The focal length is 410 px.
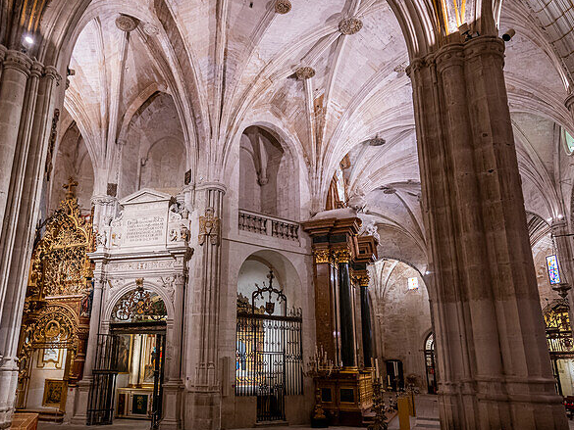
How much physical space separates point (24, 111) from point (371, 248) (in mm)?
13031

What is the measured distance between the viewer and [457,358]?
4.40 meters

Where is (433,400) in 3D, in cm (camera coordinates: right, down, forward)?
(750, 985, 2206)

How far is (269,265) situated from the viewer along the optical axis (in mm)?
14143

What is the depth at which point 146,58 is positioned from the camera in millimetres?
12897

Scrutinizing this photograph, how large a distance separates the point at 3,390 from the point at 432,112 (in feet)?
19.2

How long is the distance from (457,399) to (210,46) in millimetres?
10644

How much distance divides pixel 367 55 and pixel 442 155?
9461mm

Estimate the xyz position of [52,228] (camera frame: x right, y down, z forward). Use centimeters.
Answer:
(-729, 45, 1201)

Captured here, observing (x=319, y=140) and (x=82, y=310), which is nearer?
(x=82, y=310)

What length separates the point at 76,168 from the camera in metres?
15.5

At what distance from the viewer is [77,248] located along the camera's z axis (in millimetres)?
11932

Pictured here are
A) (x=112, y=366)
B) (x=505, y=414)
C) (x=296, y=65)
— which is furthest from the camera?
(x=296, y=65)

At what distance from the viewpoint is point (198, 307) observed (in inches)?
416

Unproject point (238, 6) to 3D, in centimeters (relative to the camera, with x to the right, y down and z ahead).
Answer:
(-137, -543, 1140)

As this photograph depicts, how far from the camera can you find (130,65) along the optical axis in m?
13.0

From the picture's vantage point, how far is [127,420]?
442 inches

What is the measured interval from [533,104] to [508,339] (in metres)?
11.0

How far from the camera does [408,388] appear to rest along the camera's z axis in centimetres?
2542

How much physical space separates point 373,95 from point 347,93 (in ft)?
2.84

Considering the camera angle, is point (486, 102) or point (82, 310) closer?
point (486, 102)

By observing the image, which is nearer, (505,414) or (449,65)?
(505,414)

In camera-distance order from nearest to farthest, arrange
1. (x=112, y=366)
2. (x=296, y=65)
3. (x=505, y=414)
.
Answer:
1. (x=505, y=414)
2. (x=112, y=366)
3. (x=296, y=65)
